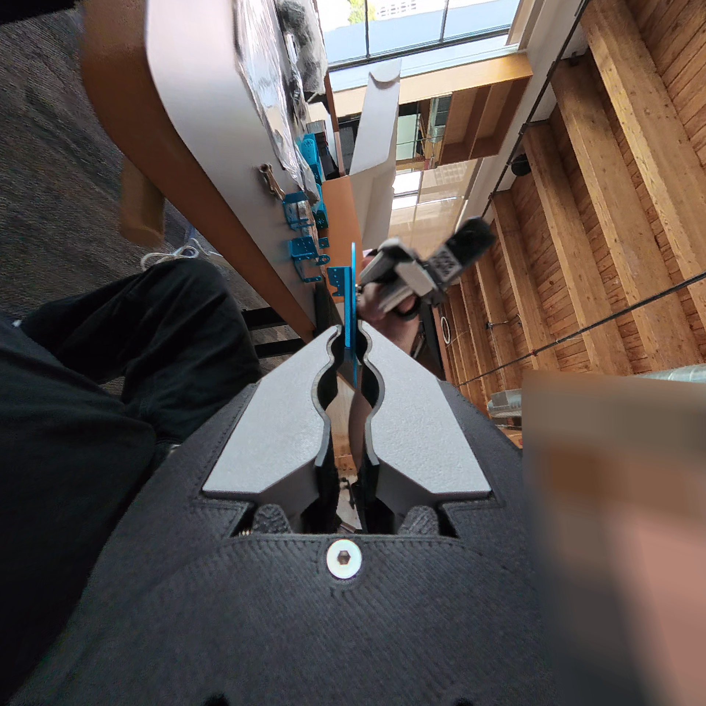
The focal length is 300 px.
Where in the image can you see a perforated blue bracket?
(338, 281)

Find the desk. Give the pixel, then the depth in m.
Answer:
(183, 126), 0.149 m

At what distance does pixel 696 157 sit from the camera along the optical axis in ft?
7.448

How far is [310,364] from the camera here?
0.104 metres

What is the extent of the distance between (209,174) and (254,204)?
75 millimetres

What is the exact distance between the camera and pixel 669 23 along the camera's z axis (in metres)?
2.346

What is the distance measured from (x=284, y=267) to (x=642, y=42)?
4255mm

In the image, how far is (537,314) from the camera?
4.539 m

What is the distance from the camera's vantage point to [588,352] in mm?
3283

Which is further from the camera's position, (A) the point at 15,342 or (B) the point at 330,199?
(B) the point at 330,199

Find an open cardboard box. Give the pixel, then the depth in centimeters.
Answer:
(340, 214), 63.8 centimeters

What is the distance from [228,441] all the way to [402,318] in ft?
0.999

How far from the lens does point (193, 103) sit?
6.48 inches

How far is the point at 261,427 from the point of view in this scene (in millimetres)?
80

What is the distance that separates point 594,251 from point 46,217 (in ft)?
14.836

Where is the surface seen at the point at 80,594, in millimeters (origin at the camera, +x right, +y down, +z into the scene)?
(-173, 153, 188)

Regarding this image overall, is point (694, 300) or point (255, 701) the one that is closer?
point (255, 701)

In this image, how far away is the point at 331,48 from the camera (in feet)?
10.448

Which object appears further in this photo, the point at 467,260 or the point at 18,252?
the point at 18,252

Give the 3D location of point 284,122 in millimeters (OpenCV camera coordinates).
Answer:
(-95, -318, 409)
